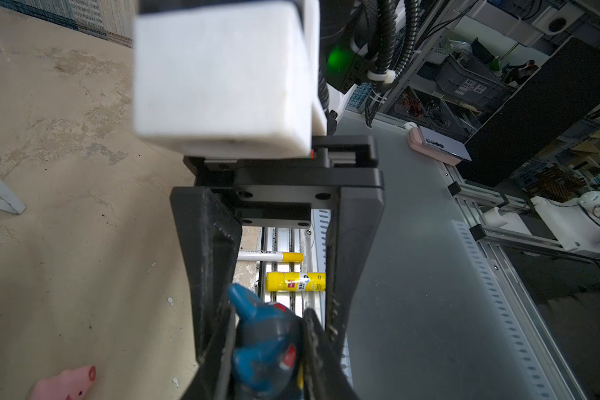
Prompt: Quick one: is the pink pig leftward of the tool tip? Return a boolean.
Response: true

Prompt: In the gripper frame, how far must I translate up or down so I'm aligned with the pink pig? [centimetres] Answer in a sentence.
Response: On the wrist cam picture, the pink pig is away from where the fingers aim, vertically, by 15.1 cm down.

